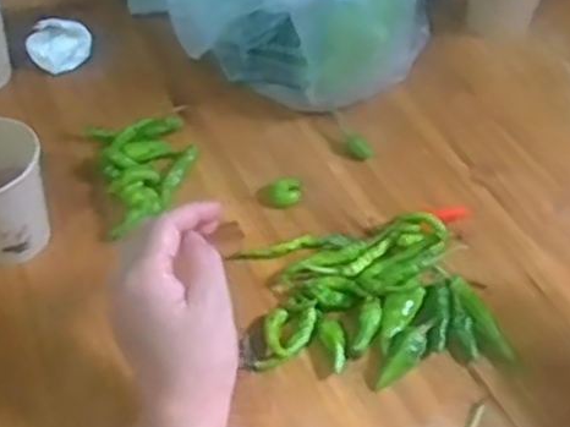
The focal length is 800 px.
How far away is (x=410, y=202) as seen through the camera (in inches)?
24.09

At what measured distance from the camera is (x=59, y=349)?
51.5cm

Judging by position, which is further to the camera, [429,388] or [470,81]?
[470,81]

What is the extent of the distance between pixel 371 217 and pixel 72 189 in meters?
0.228

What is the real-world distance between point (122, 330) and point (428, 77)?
0.375 meters

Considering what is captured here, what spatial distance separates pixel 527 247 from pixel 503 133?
4.50 inches

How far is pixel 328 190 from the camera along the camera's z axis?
2.049ft

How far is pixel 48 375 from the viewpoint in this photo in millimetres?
503

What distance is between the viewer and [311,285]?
54.4 centimetres

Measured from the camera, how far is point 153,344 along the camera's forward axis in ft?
1.420

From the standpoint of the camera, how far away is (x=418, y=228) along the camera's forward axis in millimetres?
569

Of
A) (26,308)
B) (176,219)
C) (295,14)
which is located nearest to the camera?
(176,219)

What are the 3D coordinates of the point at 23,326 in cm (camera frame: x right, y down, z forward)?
(-17.8, 7.7, 52.6)

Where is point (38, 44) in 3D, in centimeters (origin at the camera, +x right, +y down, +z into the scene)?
(-21.8, -15.0, 68.9)

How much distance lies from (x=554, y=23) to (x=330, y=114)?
22.2 centimetres

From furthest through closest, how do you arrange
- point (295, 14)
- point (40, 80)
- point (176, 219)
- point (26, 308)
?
point (40, 80), point (295, 14), point (26, 308), point (176, 219)

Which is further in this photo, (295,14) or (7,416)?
(295,14)

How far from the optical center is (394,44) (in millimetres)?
657

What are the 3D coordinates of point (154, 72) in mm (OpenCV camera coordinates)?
(-119, -128, 721)

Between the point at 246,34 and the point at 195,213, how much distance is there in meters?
0.252

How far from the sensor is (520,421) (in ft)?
1.631

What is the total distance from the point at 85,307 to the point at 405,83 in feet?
1.089

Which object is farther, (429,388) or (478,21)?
(478,21)
